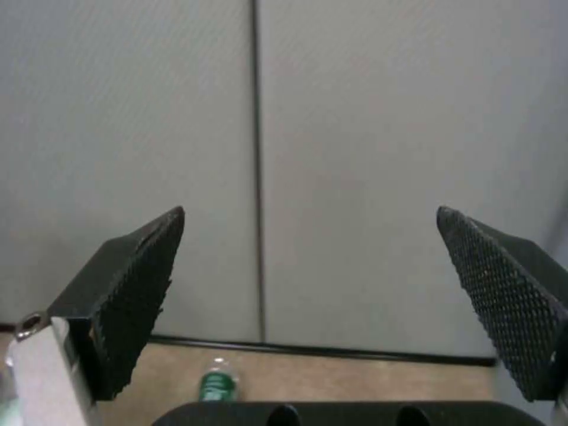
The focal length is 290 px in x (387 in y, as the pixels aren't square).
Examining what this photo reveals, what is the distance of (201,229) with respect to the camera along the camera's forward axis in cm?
39.8

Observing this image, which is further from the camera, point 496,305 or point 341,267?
point 341,267

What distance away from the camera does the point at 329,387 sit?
1.525ft

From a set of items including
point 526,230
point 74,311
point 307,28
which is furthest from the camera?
point 526,230

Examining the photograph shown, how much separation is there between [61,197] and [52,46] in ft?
0.497

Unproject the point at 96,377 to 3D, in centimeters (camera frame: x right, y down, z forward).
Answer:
(-4.7, 3.1, 7.2)

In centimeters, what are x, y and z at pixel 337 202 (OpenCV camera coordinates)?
(6.7, -0.9, 37.5)

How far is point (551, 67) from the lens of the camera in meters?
0.302

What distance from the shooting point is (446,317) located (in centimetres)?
45.5

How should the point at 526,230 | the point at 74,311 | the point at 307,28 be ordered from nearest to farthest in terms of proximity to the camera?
the point at 74,311, the point at 307,28, the point at 526,230

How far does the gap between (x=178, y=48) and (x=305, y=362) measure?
1.334ft

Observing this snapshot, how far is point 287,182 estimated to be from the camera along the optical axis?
36.6cm

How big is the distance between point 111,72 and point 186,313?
0.953ft

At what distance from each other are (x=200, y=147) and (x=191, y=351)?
0.301m

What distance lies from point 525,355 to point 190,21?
12.64 inches

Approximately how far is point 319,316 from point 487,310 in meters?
0.389

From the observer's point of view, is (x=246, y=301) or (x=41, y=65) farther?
(x=246, y=301)

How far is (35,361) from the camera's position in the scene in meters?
0.060

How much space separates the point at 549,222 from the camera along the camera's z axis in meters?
0.374

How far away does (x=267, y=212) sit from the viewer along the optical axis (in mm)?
386

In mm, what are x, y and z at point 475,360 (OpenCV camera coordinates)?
(331, 196, 501)

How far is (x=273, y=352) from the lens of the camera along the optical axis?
0.511 meters
